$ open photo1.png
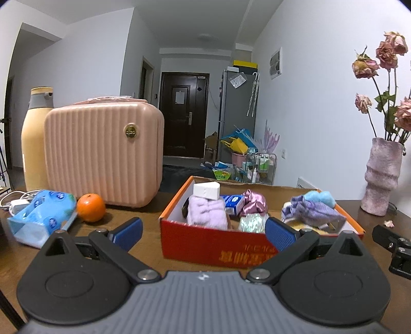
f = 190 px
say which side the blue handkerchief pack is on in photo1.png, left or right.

left

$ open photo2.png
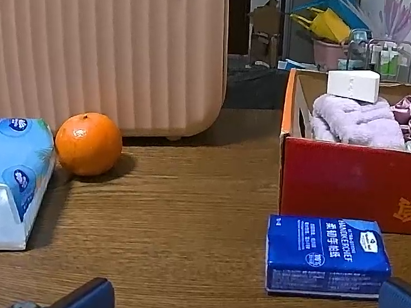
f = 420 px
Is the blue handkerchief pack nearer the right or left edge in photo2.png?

right

